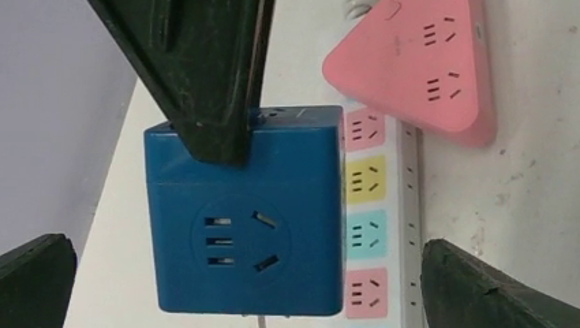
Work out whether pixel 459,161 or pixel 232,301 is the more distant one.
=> Pixel 459,161
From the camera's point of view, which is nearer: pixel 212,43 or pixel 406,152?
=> Pixel 212,43
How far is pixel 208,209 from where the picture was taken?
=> 0.174 meters
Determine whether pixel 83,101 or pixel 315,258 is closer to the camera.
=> Pixel 315,258
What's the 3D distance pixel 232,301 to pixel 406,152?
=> 0.280 meters
